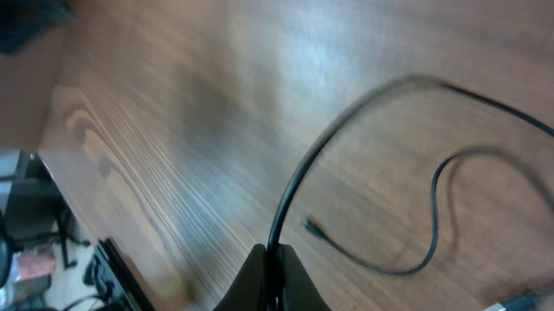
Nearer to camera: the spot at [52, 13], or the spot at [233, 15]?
The spot at [52, 13]
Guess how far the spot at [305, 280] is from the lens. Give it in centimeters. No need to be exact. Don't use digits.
Seven centimetres
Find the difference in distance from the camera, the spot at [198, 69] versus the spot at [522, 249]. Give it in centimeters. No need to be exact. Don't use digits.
Nineteen centimetres
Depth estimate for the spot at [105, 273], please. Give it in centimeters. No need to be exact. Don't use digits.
Forty-seven centimetres
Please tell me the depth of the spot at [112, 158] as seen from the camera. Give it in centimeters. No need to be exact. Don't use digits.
Fifty-one centimetres
